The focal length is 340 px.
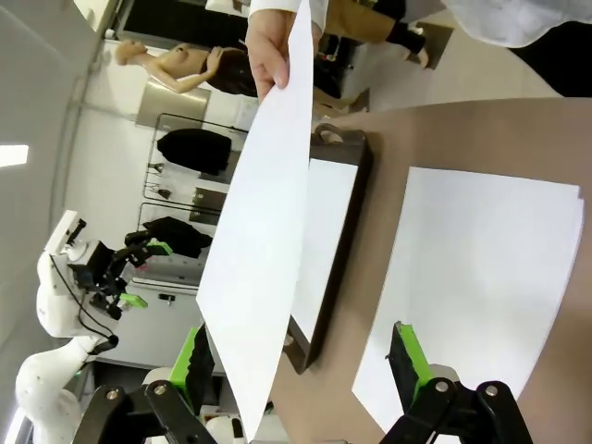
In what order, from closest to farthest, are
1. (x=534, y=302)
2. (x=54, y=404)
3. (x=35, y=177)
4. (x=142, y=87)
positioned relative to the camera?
(x=534, y=302) → (x=54, y=404) → (x=35, y=177) → (x=142, y=87)

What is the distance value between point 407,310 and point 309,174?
373 millimetres

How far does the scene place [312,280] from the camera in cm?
56.8

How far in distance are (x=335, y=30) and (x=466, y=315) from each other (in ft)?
5.30

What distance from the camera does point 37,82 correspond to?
2092 mm

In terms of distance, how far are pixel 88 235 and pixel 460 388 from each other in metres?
4.54

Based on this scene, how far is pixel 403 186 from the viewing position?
1.265ft

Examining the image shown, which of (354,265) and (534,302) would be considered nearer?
(534,302)

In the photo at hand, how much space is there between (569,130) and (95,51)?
14.720 ft

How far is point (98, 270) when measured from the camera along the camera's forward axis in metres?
0.45

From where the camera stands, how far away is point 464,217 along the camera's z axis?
0.950ft

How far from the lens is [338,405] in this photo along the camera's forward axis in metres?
0.43

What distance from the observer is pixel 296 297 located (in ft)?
2.03

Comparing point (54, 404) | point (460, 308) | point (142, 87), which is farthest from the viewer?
point (142, 87)

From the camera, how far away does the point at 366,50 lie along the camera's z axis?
228.9cm

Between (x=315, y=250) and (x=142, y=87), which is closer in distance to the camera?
(x=315, y=250)

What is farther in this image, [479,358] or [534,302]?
[479,358]

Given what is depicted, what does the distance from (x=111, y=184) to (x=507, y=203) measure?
4.24 meters

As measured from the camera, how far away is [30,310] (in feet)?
8.79

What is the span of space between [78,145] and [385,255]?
424.5 centimetres

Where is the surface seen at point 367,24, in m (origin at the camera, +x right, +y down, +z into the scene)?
(0.344, -1.020, 1.399)

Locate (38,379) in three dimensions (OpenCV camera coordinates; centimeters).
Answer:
(-56.4, 32.2, 51.3)

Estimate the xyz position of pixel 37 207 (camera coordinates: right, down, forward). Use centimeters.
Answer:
(-275.7, -25.4, 276.2)
